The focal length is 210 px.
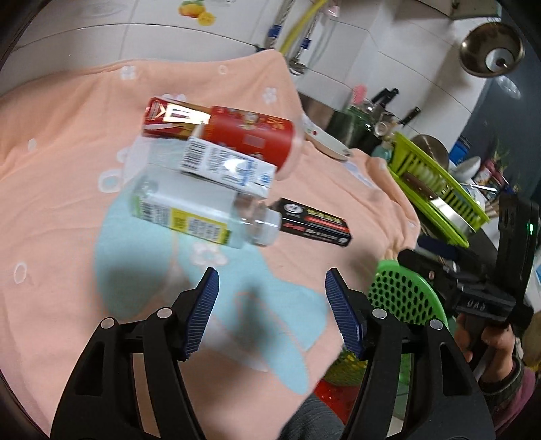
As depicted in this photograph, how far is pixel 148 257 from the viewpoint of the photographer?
173 millimetres

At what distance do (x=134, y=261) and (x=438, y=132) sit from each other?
1.018 meters

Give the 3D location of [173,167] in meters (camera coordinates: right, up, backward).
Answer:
(-0.148, 0.076, -0.282)

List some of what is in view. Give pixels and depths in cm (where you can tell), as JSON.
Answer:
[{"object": "small white carton", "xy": [226, 166], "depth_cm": 21.7}, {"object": "peach towel", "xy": [57, 162]}, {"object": "white cap", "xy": [272, 227], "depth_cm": 21.4}]

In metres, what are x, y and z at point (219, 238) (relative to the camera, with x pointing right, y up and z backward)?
(-0.054, -0.020, -0.209)

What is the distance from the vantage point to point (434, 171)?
1.499 feet

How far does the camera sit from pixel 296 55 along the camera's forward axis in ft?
1.700

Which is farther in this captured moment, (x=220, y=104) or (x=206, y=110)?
(x=220, y=104)

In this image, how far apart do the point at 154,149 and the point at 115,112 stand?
0.120 metres

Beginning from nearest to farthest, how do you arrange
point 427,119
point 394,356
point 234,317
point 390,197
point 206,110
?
point 394,356 → point 234,317 → point 206,110 → point 390,197 → point 427,119

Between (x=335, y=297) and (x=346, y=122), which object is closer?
(x=335, y=297)

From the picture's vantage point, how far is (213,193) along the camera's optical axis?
0.219m

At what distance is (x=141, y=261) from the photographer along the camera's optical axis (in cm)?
16.6

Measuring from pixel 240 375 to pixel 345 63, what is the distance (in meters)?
0.843

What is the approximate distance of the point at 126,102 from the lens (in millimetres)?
270

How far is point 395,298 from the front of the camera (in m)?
0.414

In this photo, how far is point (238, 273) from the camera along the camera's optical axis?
0.202m

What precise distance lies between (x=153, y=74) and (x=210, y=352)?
45.2 centimetres
